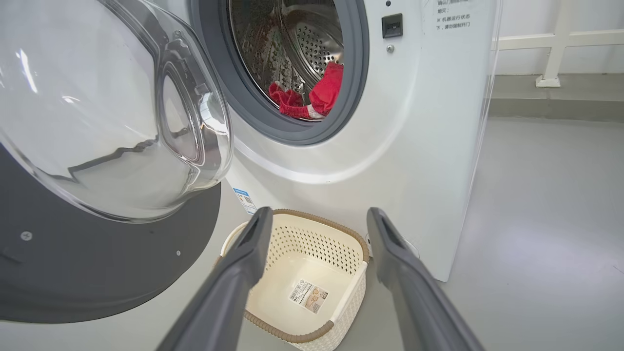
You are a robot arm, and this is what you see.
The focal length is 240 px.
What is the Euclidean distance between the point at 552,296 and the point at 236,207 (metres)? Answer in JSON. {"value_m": 0.831}
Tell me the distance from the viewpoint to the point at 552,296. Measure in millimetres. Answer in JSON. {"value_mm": 405}
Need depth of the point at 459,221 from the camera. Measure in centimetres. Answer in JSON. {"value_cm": 34.7}
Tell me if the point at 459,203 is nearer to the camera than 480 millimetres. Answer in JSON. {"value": true}
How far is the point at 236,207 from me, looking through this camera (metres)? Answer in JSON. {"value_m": 0.844}
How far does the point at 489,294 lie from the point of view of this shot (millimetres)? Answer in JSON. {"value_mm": 436}
